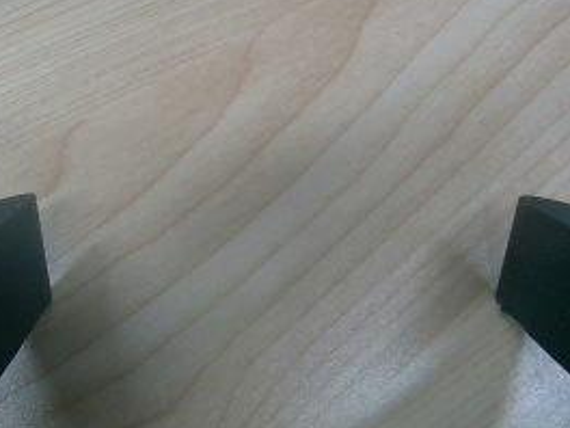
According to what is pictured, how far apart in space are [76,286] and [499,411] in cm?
9.7

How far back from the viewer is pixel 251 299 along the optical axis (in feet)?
0.35

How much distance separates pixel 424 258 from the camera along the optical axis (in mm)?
117

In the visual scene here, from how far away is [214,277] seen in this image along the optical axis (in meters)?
0.11

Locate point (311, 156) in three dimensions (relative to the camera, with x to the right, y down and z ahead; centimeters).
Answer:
(0.7, -1.5, 12.5)

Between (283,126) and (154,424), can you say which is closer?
(154,424)

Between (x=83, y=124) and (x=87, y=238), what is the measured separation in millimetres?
33

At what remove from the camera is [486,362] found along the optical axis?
109mm

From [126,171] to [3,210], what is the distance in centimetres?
4.4

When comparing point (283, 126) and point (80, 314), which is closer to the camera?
point (80, 314)

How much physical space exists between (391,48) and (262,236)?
7.2 centimetres

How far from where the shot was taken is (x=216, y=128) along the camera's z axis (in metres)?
0.13

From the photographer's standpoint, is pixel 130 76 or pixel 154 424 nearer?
pixel 154 424

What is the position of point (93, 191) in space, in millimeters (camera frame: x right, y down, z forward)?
(-48, -6, 114)

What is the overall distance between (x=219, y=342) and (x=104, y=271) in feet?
0.10

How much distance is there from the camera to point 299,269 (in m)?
0.11

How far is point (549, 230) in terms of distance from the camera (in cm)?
8.5

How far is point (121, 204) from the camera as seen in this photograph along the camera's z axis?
11.4 cm

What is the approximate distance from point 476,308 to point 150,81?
103mm

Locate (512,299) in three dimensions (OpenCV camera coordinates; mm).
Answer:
(46, 17, 101)

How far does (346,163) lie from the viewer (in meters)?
0.13
